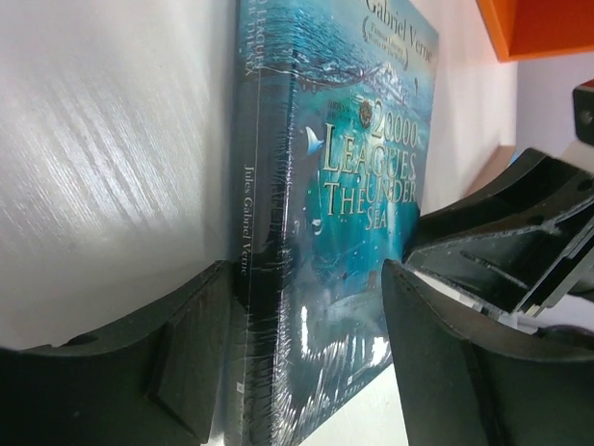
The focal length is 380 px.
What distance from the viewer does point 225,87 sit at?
0.144 meters

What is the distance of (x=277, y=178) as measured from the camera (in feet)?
0.458

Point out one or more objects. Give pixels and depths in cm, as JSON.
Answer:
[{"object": "cover", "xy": [363, 173], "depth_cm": 18.3}]

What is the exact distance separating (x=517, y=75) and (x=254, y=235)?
0.604 m

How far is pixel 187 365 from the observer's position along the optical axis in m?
0.092

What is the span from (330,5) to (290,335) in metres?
0.132

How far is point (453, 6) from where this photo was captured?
32.3cm

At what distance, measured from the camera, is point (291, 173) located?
0.140m

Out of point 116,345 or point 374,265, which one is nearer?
point 116,345

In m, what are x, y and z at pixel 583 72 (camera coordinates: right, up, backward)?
(0.430, 0.225, -0.548)

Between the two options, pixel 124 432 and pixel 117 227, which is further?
pixel 117 227

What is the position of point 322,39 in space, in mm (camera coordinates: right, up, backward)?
(10, 71, -145)

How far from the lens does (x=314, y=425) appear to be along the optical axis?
0.176 metres

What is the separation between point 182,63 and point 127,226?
58 millimetres

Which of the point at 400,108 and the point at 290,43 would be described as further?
the point at 400,108

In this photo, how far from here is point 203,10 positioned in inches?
5.21

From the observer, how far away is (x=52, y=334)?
0.353 ft

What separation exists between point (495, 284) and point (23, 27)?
26.4 cm
